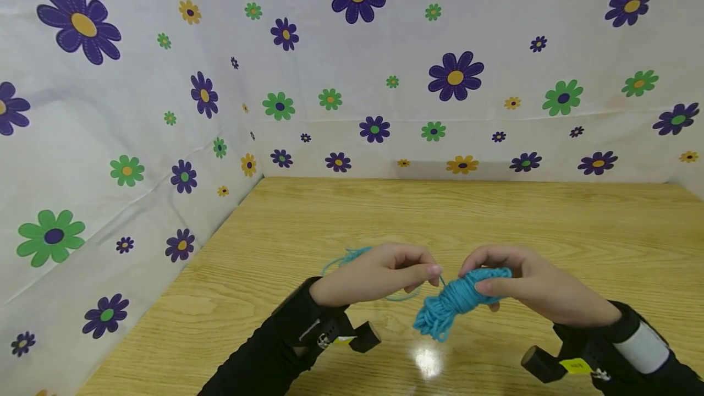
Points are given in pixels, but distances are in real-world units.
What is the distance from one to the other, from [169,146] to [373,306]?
469 millimetres

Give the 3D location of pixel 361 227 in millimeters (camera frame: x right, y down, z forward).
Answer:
(-5, 70, 589)

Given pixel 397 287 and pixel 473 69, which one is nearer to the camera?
pixel 397 287

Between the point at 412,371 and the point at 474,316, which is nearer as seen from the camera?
the point at 412,371

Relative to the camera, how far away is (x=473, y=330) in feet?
1.299

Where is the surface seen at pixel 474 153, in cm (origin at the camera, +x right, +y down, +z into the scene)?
(24.8, -11.0, 62.8)

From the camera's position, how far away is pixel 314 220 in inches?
24.52

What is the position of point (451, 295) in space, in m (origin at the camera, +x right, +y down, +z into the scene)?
(0.085, 0.104, 0.271)

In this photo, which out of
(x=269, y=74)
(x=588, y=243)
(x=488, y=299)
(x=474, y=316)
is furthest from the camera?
(x=269, y=74)

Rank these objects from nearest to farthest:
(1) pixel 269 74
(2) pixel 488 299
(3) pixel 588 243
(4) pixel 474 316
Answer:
(2) pixel 488 299 < (4) pixel 474 316 < (3) pixel 588 243 < (1) pixel 269 74

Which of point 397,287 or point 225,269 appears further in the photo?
point 225,269

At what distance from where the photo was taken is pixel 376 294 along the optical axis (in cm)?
26.8

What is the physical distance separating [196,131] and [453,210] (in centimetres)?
56.4

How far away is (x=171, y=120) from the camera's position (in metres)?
0.503

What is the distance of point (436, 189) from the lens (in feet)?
2.231

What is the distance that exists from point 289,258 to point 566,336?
1.402 ft

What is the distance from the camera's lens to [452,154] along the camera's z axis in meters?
0.639

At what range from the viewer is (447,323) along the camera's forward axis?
0.862ft

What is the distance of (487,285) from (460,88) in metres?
0.437

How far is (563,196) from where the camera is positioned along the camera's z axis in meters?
0.619

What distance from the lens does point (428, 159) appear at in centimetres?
66.0

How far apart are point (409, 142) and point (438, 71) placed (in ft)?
0.552

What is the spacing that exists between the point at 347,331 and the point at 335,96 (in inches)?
19.91
